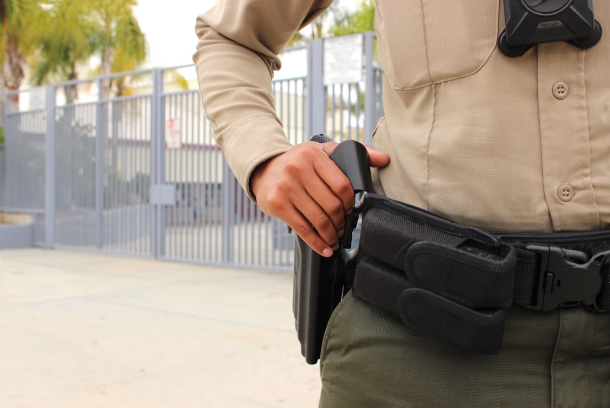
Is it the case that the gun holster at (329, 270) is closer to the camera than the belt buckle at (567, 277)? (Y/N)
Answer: N.
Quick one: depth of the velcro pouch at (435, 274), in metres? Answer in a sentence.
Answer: The camera is separated from the velcro pouch at (435, 274) by 0.891 metres.
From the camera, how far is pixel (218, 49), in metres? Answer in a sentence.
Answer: Relative to the camera, pixel (218, 49) sits at a depth of 1.092 metres.
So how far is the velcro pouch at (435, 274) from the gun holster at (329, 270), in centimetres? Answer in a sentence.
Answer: A string stretched from the velcro pouch at (435, 274) to the gun holster at (329, 270) would measure 16.9 centimetres.
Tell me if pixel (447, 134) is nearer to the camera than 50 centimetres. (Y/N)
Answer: N.
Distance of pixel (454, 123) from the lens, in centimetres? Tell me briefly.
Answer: The camera is separated from pixel (454, 123) by 92.7 centimetres.
